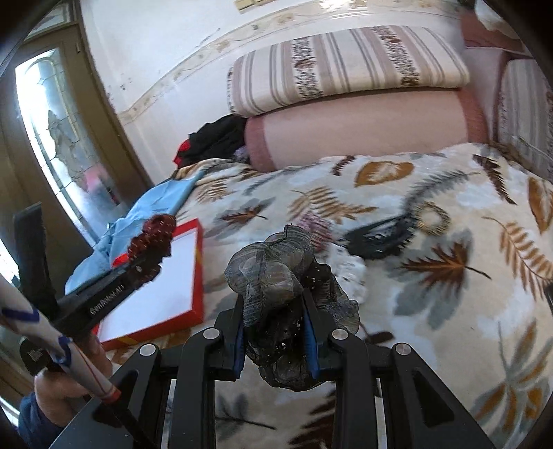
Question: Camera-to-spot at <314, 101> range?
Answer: That's 50.1 cm.

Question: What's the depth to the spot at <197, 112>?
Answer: About 87.9 cm from the camera.

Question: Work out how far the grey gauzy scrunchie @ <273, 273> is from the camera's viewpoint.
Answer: 9.5 cm or so.

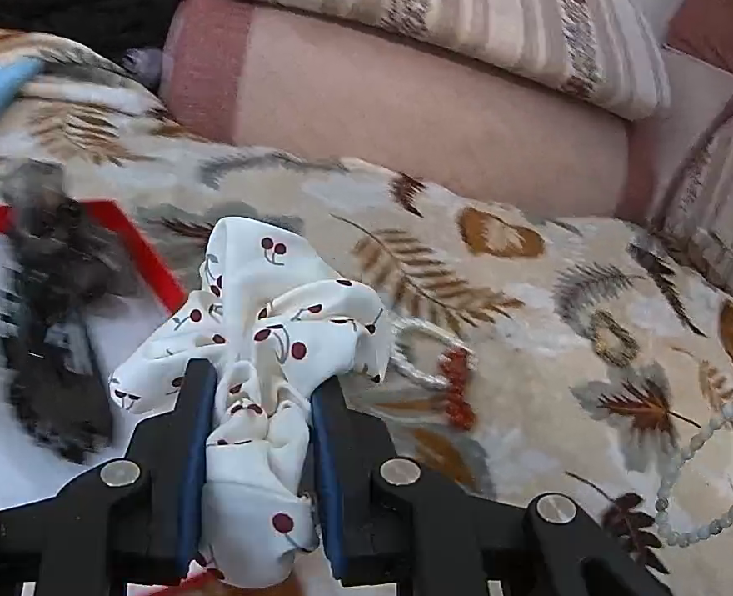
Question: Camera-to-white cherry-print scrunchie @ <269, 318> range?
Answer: That's 11.7 cm.

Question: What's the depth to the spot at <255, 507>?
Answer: About 8.4 cm from the camera.

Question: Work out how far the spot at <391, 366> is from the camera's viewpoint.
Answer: 33.5 cm or so.

